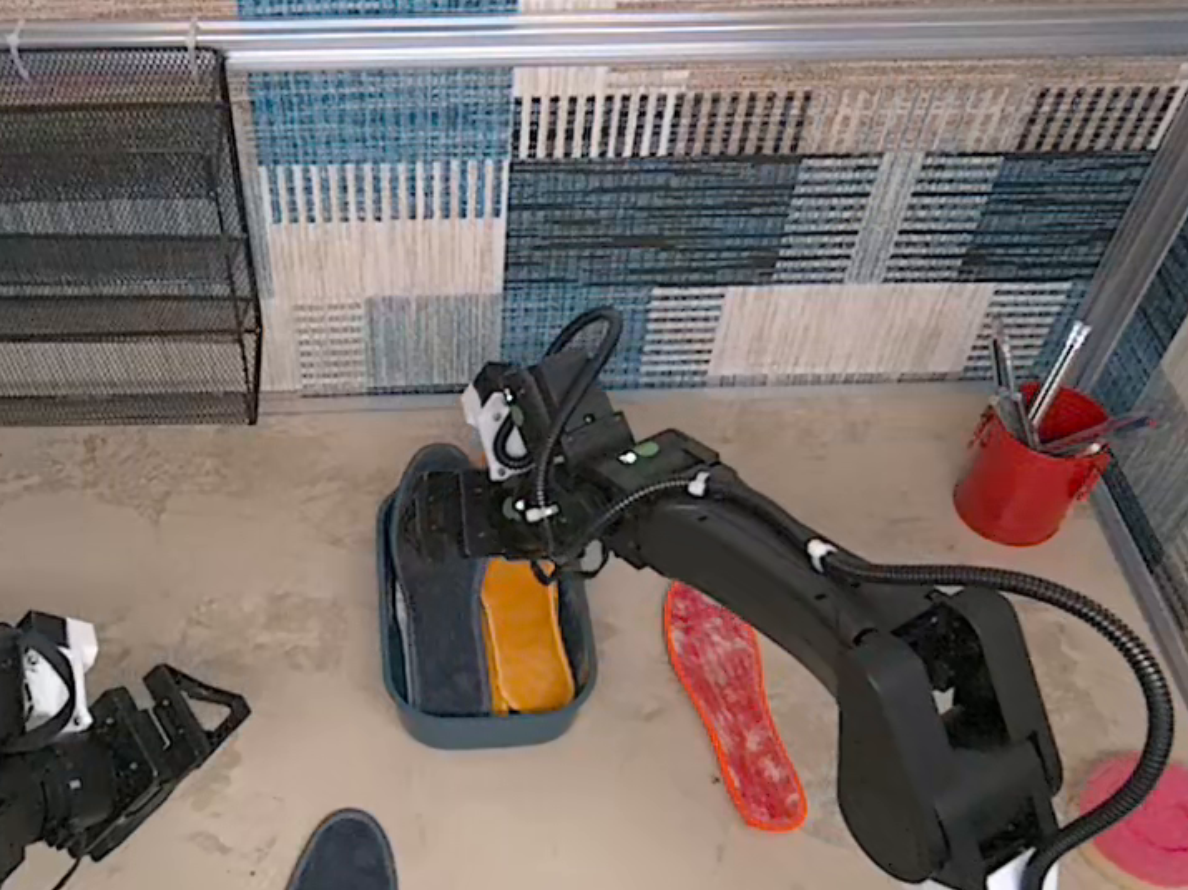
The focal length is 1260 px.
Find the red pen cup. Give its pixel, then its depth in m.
(1026, 465), 1.050 m
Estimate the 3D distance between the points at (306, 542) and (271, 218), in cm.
28.8
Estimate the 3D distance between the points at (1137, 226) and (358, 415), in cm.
71.3
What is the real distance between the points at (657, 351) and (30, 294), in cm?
60.3
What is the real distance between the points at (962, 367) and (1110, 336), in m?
0.13
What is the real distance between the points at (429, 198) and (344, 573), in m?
0.34
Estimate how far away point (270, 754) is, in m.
1.02
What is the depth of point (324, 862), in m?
0.93
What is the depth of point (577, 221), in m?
1.12
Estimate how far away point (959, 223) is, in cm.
113.0
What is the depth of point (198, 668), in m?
1.04
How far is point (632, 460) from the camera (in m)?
0.77
